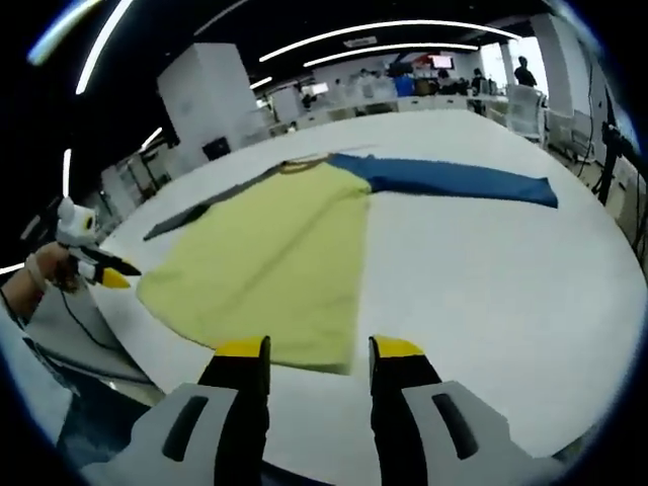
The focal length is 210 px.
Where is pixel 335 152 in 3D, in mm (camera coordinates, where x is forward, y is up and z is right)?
(508, 232, 41)

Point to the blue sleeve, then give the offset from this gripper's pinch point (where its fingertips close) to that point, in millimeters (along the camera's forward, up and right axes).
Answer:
(446, 180), offset (127, 144, 167)

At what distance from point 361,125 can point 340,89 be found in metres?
1.696

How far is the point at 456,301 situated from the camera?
0.431 feet

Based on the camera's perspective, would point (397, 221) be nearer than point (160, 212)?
Yes

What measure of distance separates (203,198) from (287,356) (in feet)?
1.880

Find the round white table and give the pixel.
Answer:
[507,295]

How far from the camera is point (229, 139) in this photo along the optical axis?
2.530m

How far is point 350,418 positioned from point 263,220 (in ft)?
0.917

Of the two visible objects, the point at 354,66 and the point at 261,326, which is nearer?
the point at 261,326

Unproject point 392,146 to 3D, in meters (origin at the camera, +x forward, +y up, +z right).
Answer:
(0.437, 0.224, 0.167)

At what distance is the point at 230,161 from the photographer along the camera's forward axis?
961mm

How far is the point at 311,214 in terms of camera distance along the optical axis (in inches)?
11.21

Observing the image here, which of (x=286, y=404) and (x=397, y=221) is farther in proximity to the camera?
(x=397, y=221)

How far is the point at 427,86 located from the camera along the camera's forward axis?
5.247 feet

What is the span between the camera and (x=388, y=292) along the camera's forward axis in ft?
0.524

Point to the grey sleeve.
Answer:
[186,214]

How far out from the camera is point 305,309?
0.557ft

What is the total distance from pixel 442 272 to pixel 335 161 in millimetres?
341

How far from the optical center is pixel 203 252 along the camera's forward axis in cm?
29.8
